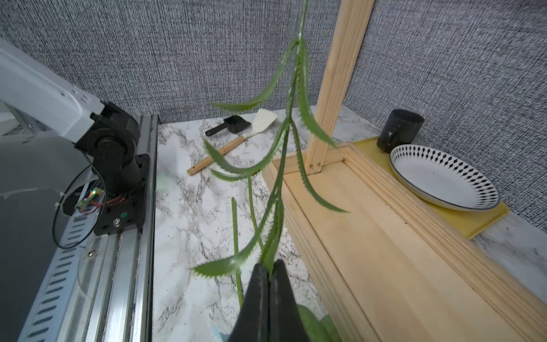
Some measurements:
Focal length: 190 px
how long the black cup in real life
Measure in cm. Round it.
approximately 12 cm
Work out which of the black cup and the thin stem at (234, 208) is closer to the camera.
the thin stem
